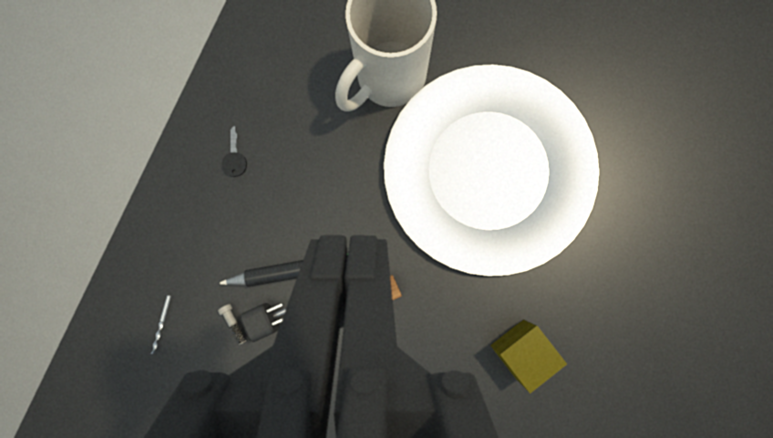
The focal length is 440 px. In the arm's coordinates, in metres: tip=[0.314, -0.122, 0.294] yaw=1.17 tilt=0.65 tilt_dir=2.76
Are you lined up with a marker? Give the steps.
Marker: at (266, 275)
Where the gripper would land if lowered straight down: (382, 258)
Gap right in the picture ≈ -0.109 m
Gap up in the picture ≈ -0.015 m
Picture right, in the arm's axes = (cos(yaw), sin(yaw)) = (cos(1.17), sin(1.17)) = (0.390, 0.921)
Picture up, in the arm's axes = (-sin(yaw), cos(yaw)) = (-0.921, 0.390)
Move = gap right × picture right + gap up × picture up = -0.109 × (0.390, 0.921) + (-0.015) × (-0.921, 0.390) = (-0.029, -0.106) m
Target = tip + move = (0.314, -0.122) + (-0.029, -0.106) = (0.285, -0.228) m
Distance to move = √((-0.029)² + (-0.106)²) = 0.110 m
Lined up (within 0.02 m)? 0.110 ≥ 0.02, so no
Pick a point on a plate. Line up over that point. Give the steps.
Plate: at (490, 170)
Where the gripper would land if lowered straight down: (382, 258)
Gap right in the picture ≈ 0.106 m
Gap up in the picture ≈ 0.086 m
Picture right, in the arm's axes = (cos(yaw), sin(yaw)) = (cos(1.17), sin(1.17)) = (0.390, 0.921)
Picture up, in the arm's axes = (-sin(yaw), cos(yaw)) = (-0.921, 0.390)
Move = gap right × picture right + gap up × picture up = 0.106 × (0.390, 0.921) + 0.086 × (-0.921, 0.390) = (-0.038, 0.131) m
Target = tip + move = (0.314, -0.122) + (-0.038, 0.131) = (0.276, 0.009) m
Distance to move = √((-0.038)² + 0.131²) = 0.136 m
Already lined up (within 0.02 m)? 0.136 ≥ 0.02, so no
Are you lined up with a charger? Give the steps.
Charger: at (261, 321)
Where the gripper would land if lowered straight down: (382, 258)
Gap right in the picture ≈ -0.110 m
Gap up in the picture ≈ -0.056 m
Picture right, in the arm's axes = (cos(yaw), sin(yaw)) = (cos(1.17), sin(1.17)) = (0.390, 0.921)
Picture up, in the arm's axes = (-sin(yaw), cos(yaw)) = (-0.921, 0.390)
Move = gap right × picture right + gap up × picture up = -0.110 × (0.390, 0.921) + (-0.056) × (-0.921, 0.390) = (0.009, -0.123) m
Target = tip + move = (0.314, -0.122) + (0.009, -0.123) = (0.323, -0.245) m
Distance to move = √(0.009² + (-0.123)²) = 0.123 m
Lined up (within 0.02 m)? 0.123 ≥ 0.02, so no
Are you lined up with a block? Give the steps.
Block: at (528, 355)
Where the gripper would land if lowered straight down: (382, 258)
Gap right in the picture ≈ 0.127 m
Gap up in the picture ≈ -0.083 m
Picture right, in the arm's axes = (cos(yaw), sin(yaw)) = (cos(1.17), sin(1.17)) = (0.390, 0.921)
Picture up, in the arm's axes = (-sin(yaw), cos(yaw)) = (-0.921, 0.390)
Move = gap right × picture right + gap up × picture up = 0.127 × (0.390, 0.921) + (-0.083) × (-0.921, 0.390) = (0.126, 0.085) m
Target = tip + move = (0.314, -0.122) + (0.126, 0.085) = (0.440, -0.037) m
Distance to move = √(0.126² + 0.085²) = 0.152 m
Lined up (within 0.02 m)? 0.152 ≥ 0.02, so no
